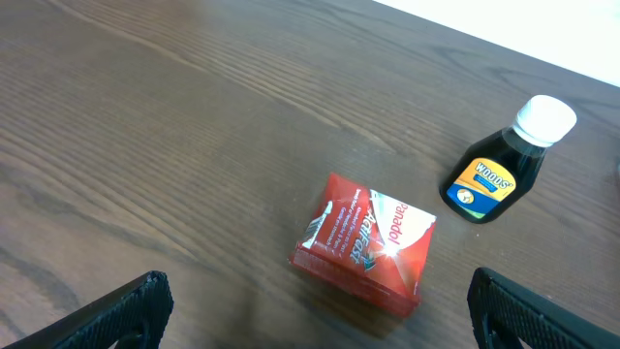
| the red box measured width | 7.9 cm |
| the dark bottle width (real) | 4.6 cm |
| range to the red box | 20.3 cm |
